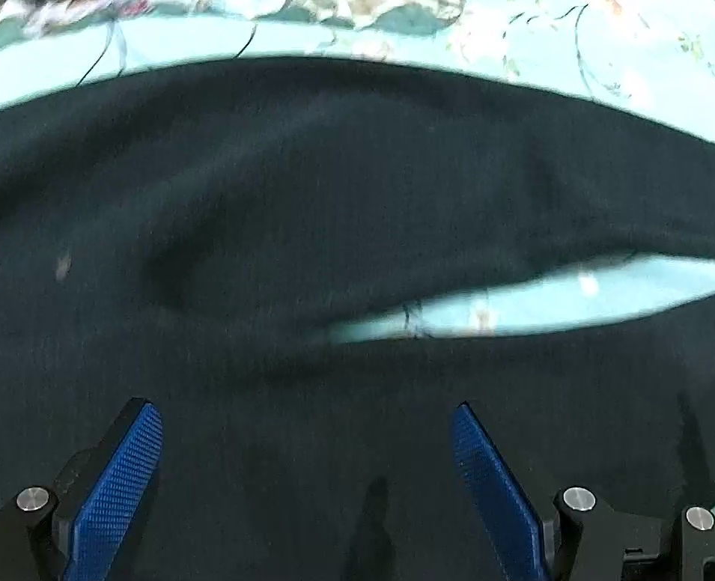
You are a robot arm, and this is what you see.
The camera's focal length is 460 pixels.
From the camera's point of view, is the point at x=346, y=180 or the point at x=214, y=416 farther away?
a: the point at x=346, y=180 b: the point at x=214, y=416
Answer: a
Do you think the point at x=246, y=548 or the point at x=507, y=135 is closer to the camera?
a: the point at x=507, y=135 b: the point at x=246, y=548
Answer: b
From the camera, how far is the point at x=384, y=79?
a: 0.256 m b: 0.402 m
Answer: a
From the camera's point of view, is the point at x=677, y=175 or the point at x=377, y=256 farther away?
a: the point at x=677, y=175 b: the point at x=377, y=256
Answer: a
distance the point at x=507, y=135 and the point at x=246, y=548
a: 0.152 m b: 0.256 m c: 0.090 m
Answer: b
